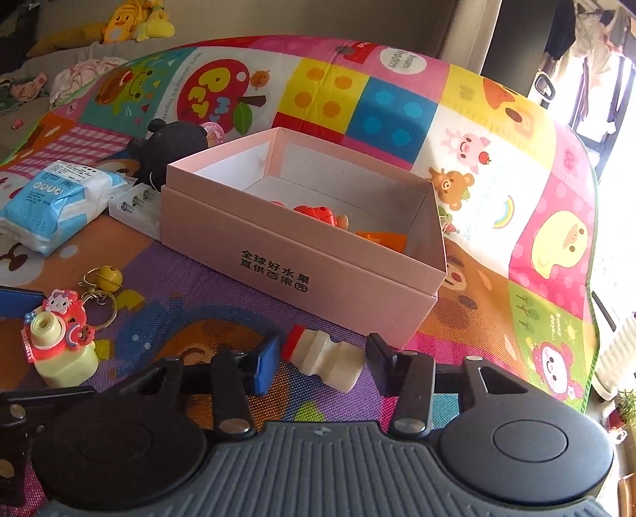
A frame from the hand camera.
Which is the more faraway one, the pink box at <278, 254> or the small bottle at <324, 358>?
The pink box.

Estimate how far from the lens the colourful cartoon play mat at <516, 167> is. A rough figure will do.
13 inches.

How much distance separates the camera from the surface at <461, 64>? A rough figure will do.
19 inches.

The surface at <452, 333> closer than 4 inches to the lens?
No.

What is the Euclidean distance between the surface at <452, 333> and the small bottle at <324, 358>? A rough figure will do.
5 inches.

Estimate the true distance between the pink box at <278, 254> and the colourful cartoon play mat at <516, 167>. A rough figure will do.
15 inches.

